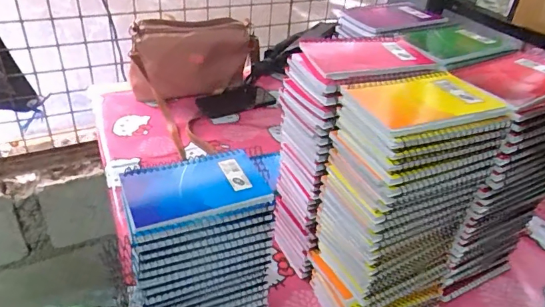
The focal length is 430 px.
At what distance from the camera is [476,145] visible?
38.9 cm

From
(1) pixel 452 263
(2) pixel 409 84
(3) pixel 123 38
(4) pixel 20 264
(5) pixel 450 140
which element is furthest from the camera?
(4) pixel 20 264

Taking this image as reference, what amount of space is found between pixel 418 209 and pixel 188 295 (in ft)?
0.792

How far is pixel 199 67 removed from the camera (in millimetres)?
904

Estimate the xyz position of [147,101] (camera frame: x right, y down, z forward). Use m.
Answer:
(-0.264, -0.109, 0.915)

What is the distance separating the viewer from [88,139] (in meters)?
1.049

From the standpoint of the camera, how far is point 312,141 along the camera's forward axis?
1.530ft

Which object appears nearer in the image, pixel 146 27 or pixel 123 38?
pixel 146 27

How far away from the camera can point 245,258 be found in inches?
17.45

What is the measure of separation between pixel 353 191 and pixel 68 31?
0.767 meters

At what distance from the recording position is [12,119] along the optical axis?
94.5 centimetres

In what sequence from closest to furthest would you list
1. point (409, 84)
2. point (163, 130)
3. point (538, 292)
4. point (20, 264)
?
point (409, 84), point (538, 292), point (163, 130), point (20, 264)

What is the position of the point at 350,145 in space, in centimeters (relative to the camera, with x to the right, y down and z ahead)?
(7.4, -0.7, 41.0)

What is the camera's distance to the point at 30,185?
0.995 meters

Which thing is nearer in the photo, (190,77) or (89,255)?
(190,77)

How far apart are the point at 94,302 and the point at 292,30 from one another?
0.844 m

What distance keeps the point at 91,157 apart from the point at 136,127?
29.9 centimetres

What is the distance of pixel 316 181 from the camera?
1.622 feet

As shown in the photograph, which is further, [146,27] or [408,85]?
[146,27]

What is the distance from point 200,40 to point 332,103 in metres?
0.534

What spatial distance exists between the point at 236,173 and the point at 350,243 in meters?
0.137

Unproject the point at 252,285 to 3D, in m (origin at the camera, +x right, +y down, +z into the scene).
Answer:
(-0.021, 0.143, 0.471)

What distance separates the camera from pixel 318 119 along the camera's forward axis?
1.441 ft
